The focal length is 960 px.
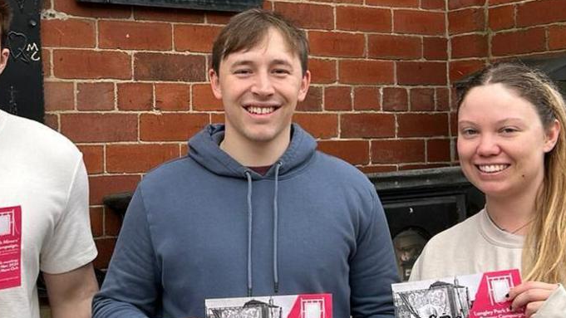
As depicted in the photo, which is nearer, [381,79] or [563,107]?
[563,107]

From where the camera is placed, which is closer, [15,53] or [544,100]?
[544,100]

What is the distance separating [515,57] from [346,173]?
210cm

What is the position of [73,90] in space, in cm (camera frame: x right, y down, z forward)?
(-72, -23, 325)

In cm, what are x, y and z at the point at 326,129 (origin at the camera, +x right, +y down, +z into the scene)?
(17, -12, 393)

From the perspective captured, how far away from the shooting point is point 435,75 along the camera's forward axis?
4361mm

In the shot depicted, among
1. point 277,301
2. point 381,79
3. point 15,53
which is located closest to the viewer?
point 277,301

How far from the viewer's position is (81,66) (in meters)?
3.28

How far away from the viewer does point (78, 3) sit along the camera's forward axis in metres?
3.28

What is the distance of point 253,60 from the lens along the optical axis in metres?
2.23

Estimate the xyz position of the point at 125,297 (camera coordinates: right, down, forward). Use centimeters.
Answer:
(-37, 33, 225)

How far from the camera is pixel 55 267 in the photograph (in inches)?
98.4

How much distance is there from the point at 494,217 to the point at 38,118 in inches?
61.0

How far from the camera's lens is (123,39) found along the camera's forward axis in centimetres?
339

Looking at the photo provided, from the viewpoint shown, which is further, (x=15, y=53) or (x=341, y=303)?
(x=15, y=53)

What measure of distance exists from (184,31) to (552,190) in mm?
1722

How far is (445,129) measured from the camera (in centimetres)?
437

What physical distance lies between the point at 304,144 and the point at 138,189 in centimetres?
42

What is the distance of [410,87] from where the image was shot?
4.27 metres

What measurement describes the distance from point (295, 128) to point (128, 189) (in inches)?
44.7

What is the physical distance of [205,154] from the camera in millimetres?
2290

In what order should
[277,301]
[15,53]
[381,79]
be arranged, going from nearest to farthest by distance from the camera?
[277,301], [15,53], [381,79]

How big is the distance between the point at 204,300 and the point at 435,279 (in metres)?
0.50
